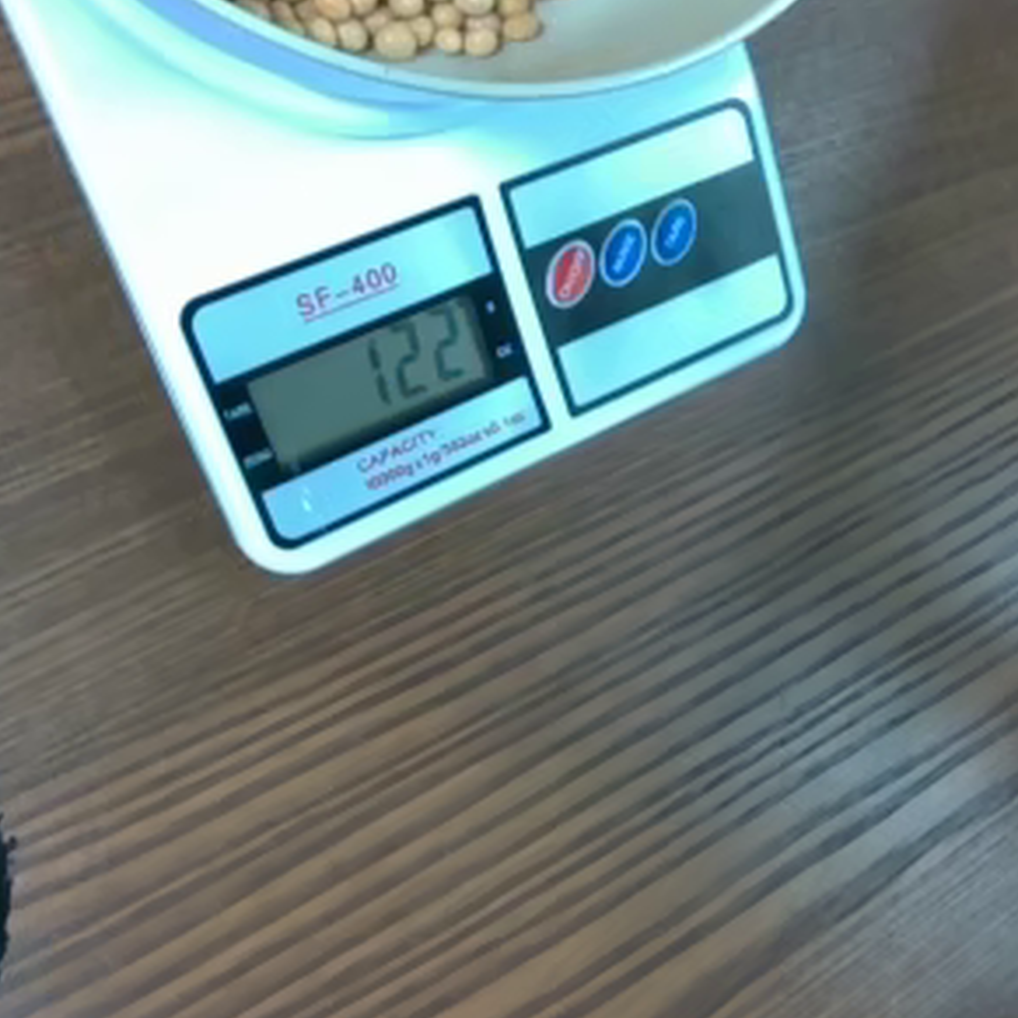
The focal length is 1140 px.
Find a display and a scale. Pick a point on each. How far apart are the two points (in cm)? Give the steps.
Display: pixel (351, 393), depth: about 24.0 cm
Scale: pixel (442, 278), depth: about 24.4 cm
Offset across the image: about 3.1 cm
Depth offset = 24.4 - 24.0 = 0.4 cm
Straight-line distance = sqrt(offset across the image^2 + depth offset^2) = sqrt(3.1^2 + 0.4^2) = 3.1 cm
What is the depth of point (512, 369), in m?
0.256
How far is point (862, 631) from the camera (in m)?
0.322
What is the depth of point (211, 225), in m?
0.220
